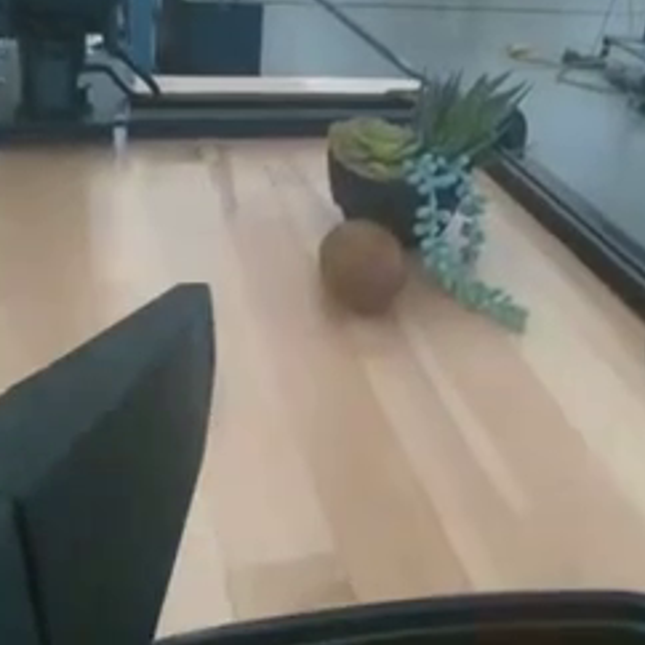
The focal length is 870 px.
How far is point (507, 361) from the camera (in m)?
0.491
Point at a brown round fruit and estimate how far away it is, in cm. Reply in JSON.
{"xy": [361, 259], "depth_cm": 51.5}
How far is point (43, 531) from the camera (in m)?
0.066
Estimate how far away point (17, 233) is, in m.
0.578
